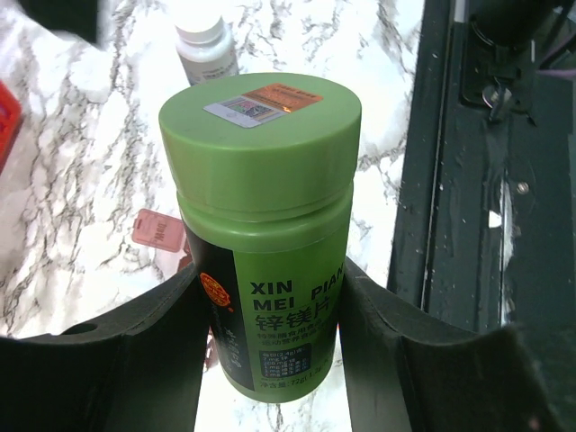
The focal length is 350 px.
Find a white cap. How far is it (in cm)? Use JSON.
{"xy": [199, 22], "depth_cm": 27.7}
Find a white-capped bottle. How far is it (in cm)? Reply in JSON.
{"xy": [204, 42], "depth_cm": 28.4}
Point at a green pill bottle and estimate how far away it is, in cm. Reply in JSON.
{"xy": [261, 146], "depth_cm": 6.9}
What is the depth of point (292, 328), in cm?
10.5
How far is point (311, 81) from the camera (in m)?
0.098
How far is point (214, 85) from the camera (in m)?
0.099
